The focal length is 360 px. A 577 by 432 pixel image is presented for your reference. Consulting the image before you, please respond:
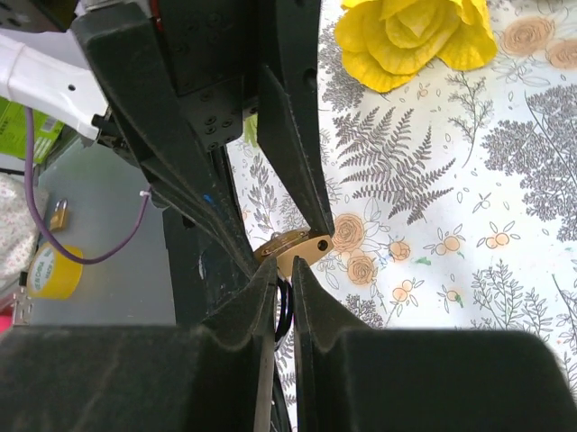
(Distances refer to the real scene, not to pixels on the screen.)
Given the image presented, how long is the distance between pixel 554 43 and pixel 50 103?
0.473 metres

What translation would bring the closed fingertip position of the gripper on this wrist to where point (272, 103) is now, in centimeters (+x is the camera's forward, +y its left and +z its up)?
(1.3, 0.6, 7.2)

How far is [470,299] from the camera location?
274 mm

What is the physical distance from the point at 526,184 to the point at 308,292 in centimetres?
25.6

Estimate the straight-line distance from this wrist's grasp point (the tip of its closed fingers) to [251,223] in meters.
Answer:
0.276

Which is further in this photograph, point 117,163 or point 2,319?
point 2,319

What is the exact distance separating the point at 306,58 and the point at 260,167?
29.8 cm

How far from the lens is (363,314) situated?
0.317m

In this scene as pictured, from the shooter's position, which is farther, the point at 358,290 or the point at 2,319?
the point at 2,319

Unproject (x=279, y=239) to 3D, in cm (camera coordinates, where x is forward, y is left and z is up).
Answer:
(17.4, 0.5, -1.0)

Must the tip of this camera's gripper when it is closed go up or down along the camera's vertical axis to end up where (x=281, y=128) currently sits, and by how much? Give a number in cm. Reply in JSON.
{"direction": "up", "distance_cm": 6.2}

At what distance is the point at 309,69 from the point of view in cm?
15.0

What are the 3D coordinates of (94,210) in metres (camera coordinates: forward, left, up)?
(0.645, 0.357, 0.018)

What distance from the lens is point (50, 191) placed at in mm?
784

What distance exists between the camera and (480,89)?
31.8cm

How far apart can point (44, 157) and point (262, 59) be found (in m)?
0.867

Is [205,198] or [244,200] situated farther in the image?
[244,200]

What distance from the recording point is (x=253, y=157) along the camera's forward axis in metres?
0.453

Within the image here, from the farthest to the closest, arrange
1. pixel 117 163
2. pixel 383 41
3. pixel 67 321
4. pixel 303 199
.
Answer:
1. pixel 117 163
2. pixel 67 321
3. pixel 383 41
4. pixel 303 199

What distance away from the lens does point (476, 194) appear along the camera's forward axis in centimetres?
29.4

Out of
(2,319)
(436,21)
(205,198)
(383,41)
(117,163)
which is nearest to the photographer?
(205,198)

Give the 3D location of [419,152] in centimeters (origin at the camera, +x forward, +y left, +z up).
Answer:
(33.3, -12.3, 6.4)

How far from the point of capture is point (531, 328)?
0.813 feet

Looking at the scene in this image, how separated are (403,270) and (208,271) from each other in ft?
0.781

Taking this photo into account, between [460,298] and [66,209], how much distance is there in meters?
0.720

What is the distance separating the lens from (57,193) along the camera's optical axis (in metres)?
0.759

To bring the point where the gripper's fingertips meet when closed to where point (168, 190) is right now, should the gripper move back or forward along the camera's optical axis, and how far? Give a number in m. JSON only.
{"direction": "forward", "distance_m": 0.030}
